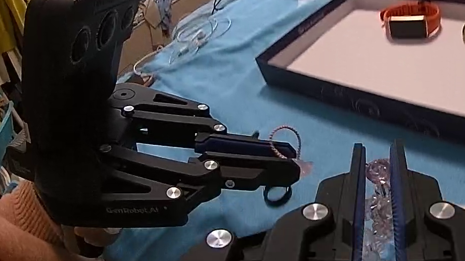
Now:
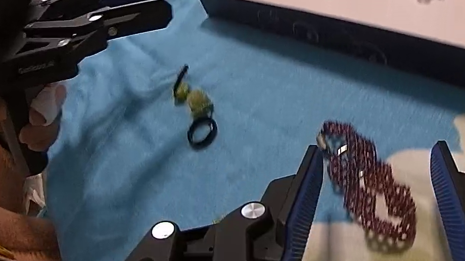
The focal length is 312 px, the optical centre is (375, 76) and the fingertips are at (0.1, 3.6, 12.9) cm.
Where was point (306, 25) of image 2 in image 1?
[368, 103]
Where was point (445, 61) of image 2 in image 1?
out of view
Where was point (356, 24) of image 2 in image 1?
[415, 105]
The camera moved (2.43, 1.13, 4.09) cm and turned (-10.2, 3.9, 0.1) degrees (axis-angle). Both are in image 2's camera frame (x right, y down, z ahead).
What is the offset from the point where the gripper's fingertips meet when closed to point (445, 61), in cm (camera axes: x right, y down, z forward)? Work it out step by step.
Match in image 1: out of view, so can't triangulate
Estimated depth ≈ 16.2 cm
Right of the camera = (x − centre x) × depth ÷ focal length = (445 − 375) × 16.2 ÷ 312 = 3.6 cm
Down from the camera = (y − centre y) × depth ÷ focal length = (61 − 76) × 16.2 ÷ 312 = -0.8 cm
From the fingertips = (right, down, depth) − fingertips = (3.6, -0.8, 16.2) − (0.1, 3.6, 12.9) = (3.5, -4.4, 3.3) cm
Would the fingertips close on that exact spot? no
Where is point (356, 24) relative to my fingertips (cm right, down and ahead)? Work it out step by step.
Match in image 1: (415, 105)
Lens distortion: small
Without the rotation = (415, 105) rotated by (10.2, -3.9, -0.1) degrees = (393, 49)
Disparity in x = 393 − 356 = 37 px
Pixels from centre = 393 − 375 = 18 px
Depth = (focal length × move right − pixels from centre × move ahead) ÷ disparity = (312 × 2.43 − 18 × 4.09) ÷ 37 = (758.16 − 73.62) ÷ 37 = 684.54 ÷ 37 = 18.5 cm
Right of the camera = (x − centre x) × depth ÷ focal length = (356 − 375) × 18.5 ÷ 312 = -1.1 cm
Down from the camera = (y − centre y) × depth ÷ focal length = (24 − 76) × 18.5 ÷ 312 = -3.1 cm
From the fingertips = (right, down, depth) − fingertips = (-1.1, -3.1, 18.5) − (0.1, 3.6, 12.9) = (-1.2, -6.7, 5.6) cm
Would the fingertips close on that exact spot? no
